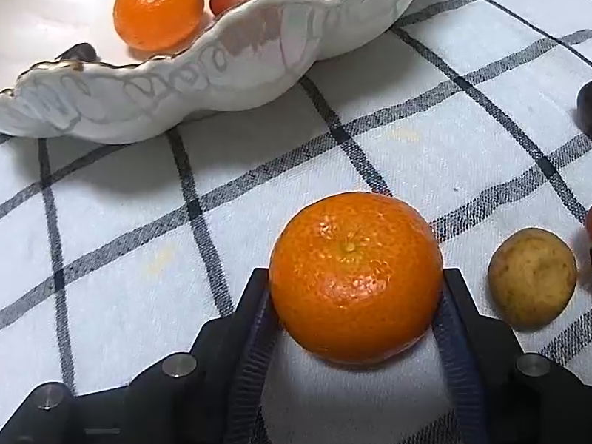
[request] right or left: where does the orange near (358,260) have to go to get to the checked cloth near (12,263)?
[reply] Left.
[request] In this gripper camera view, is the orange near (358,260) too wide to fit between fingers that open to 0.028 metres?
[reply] Yes.
